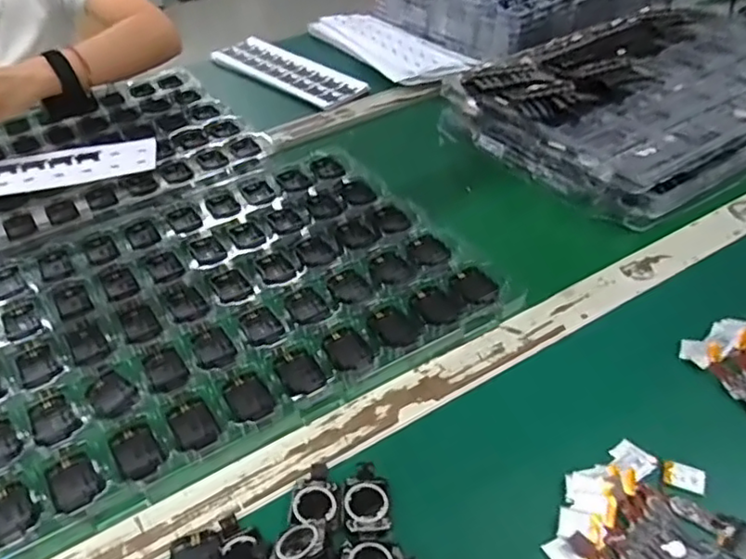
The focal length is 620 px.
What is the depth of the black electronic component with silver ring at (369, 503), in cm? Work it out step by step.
Endpoints: (366, 462), (366, 534)
Real size ≈ 4.9 cm
Size in pixels = 534 - 462 = 72 px
Depth = focal length × real size / size in pixels = 620 × 4.9 / 72 = 42.2 cm
